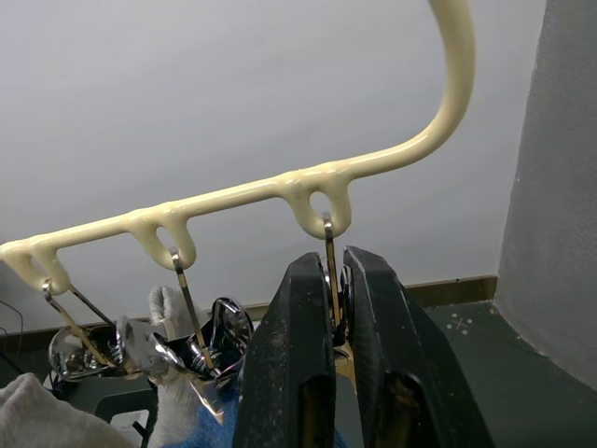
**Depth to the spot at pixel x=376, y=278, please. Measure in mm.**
80 millimetres

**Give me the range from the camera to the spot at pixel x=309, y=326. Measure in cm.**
6.8 centimetres

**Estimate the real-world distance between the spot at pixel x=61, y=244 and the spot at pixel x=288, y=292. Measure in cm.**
8.3 centimetres

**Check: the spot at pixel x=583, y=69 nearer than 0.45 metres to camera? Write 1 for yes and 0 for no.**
0

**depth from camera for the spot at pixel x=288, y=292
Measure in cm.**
7.7 centimetres

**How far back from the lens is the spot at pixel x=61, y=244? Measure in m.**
0.115 metres

